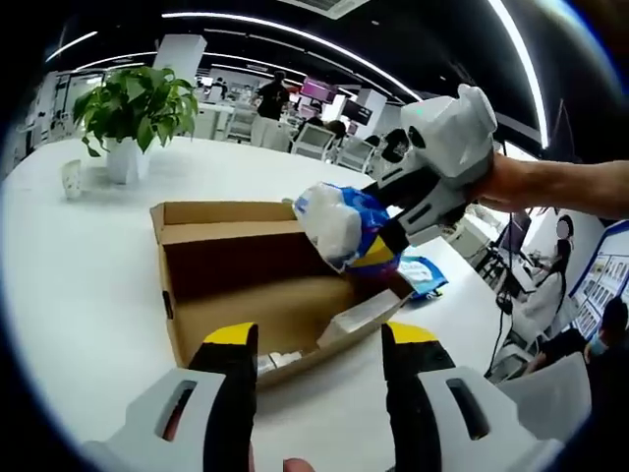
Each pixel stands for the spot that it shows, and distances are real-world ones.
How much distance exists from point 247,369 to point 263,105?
297.2 centimetres

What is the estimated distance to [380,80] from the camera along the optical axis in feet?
14.35

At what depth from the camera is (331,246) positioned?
181 mm

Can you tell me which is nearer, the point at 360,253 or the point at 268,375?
the point at 268,375

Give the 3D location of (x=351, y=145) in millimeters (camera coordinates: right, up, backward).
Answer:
(475, 1464, -3165)

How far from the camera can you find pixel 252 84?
4.77 m

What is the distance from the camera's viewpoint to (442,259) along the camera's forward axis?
2.058 feet

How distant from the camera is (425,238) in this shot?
170 mm

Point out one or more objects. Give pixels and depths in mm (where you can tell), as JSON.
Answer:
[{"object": "blue tissue pack", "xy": [344, 221], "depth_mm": 176}, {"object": "small white cup", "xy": [71, 177]}, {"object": "flat blue packet", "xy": [421, 273], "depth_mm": 408}, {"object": "white carton", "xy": [356, 317], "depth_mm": 227}]

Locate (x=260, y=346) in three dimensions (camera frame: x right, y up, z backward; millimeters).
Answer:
(-73, -133, -213)

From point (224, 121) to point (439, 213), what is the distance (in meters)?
3.40

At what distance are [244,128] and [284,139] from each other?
0.65 metres

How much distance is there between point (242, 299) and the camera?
258 millimetres

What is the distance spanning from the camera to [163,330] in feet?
0.56

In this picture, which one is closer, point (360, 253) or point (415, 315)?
point (360, 253)

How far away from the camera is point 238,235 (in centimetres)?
23.3

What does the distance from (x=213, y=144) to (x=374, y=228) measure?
3.028 ft

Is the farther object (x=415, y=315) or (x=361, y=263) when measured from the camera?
(x=415, y=315)
